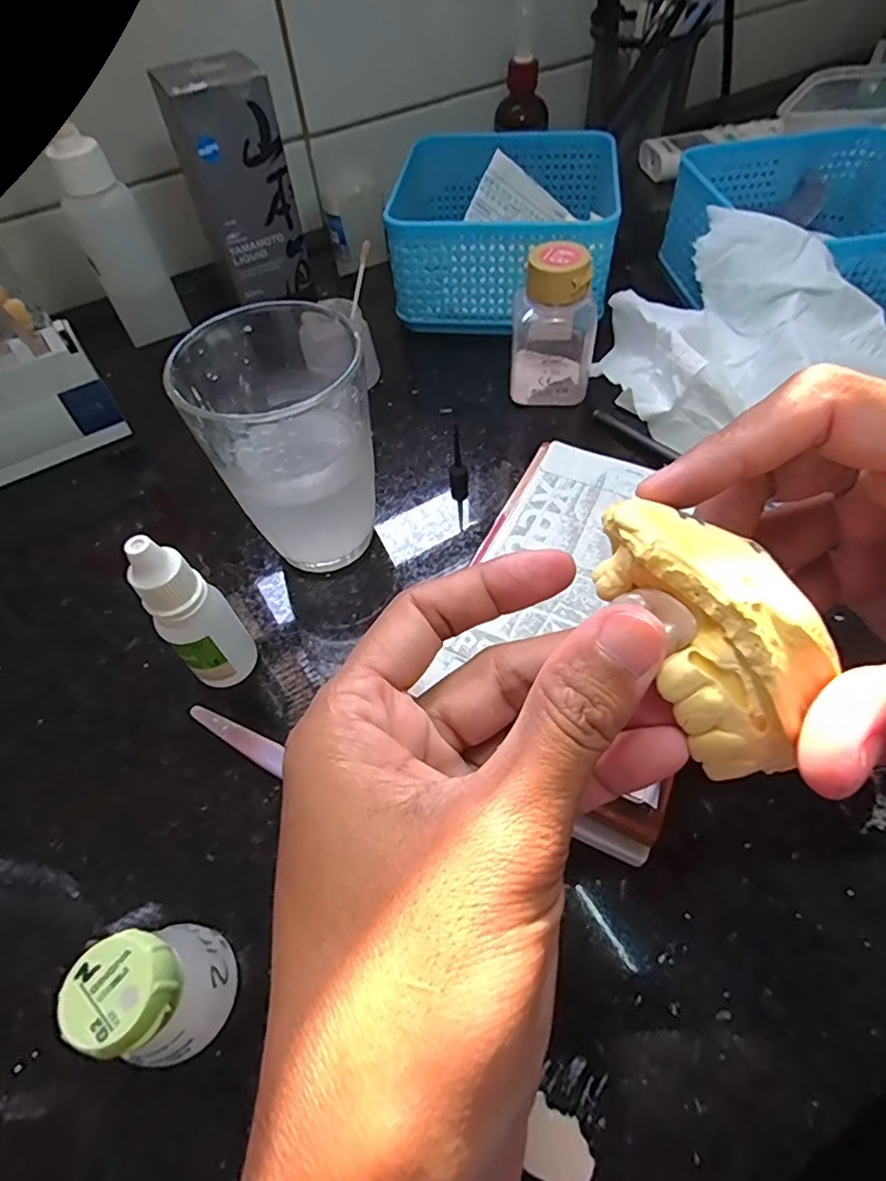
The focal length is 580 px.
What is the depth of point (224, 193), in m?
0.340
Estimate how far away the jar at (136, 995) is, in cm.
15.5
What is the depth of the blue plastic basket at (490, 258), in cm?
37.1
